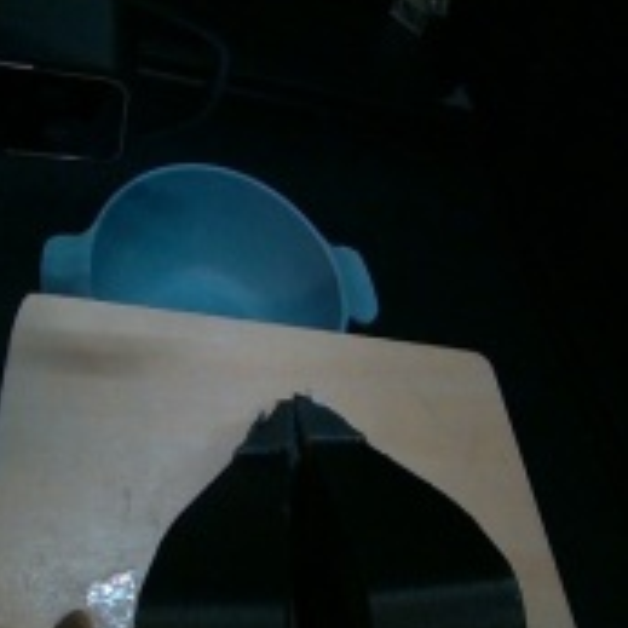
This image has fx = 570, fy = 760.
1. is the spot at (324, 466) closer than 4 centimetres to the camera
no
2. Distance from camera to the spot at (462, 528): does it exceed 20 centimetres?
no
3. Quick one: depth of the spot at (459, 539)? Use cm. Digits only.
8.3
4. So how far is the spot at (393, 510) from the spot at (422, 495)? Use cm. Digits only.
0.7
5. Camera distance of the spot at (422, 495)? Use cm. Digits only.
9.5
